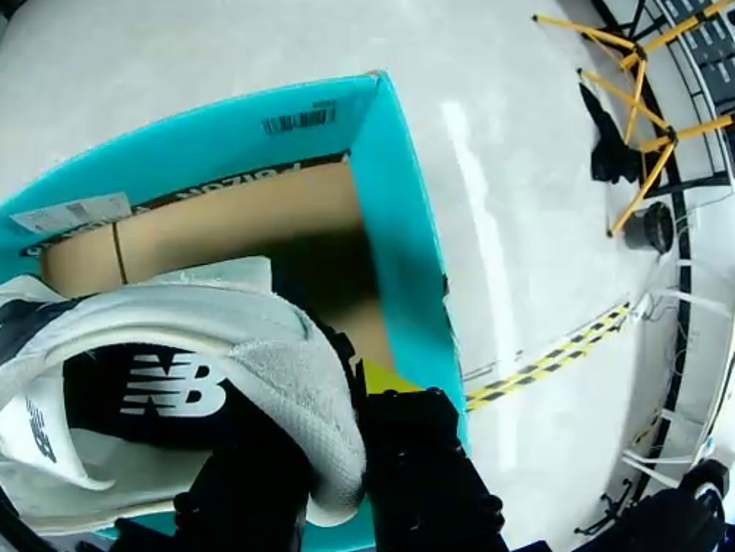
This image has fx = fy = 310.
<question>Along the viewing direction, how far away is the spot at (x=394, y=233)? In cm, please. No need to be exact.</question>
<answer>Roughly 19 centimetres from the viewpoint.</answer>
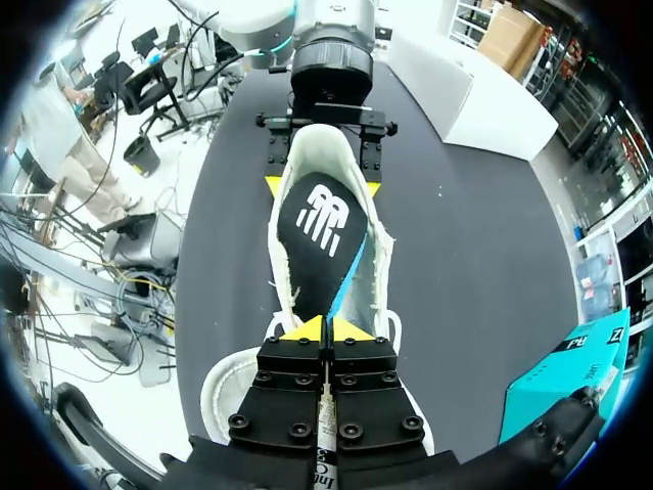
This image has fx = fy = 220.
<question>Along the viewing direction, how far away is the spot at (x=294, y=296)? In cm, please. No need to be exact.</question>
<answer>Roughly 13 centimetres from the viewpoint.</answer>
